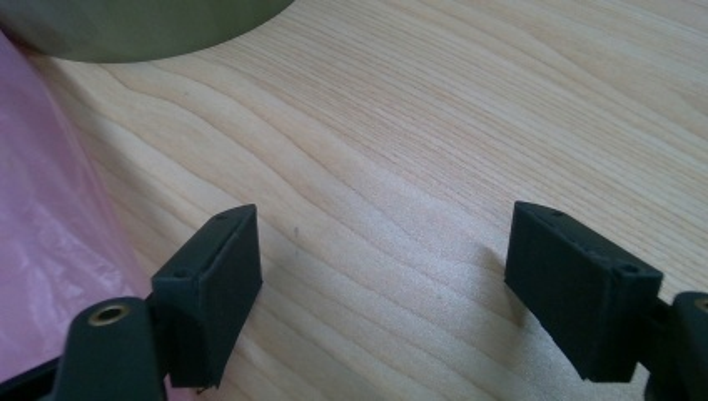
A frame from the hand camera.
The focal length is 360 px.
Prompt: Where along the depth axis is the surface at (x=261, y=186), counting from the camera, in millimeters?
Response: 119

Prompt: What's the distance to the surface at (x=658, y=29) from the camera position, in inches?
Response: 6.2

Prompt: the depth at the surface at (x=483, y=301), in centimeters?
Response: 10.0

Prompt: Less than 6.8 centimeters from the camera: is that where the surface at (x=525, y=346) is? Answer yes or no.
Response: No

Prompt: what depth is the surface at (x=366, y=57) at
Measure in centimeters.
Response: 15.0

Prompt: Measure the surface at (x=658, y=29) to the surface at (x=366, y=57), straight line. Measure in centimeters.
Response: 12.9

